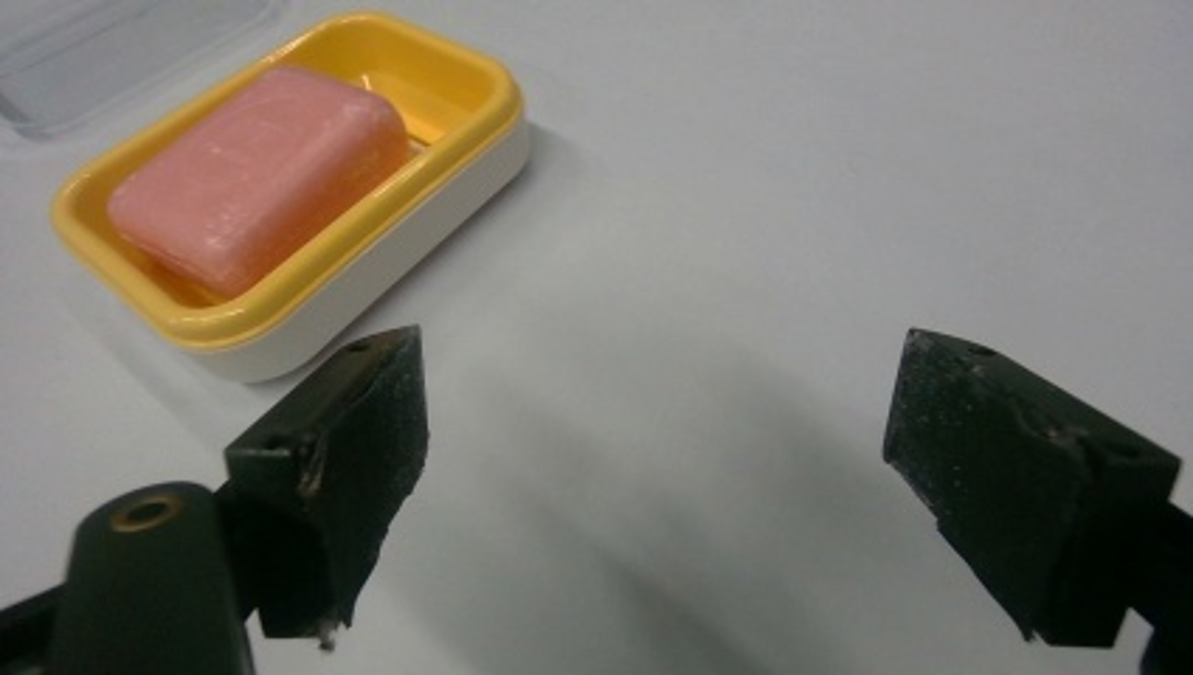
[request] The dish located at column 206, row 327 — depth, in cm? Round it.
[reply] 15 cm
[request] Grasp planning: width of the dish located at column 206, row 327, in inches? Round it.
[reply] 5 in
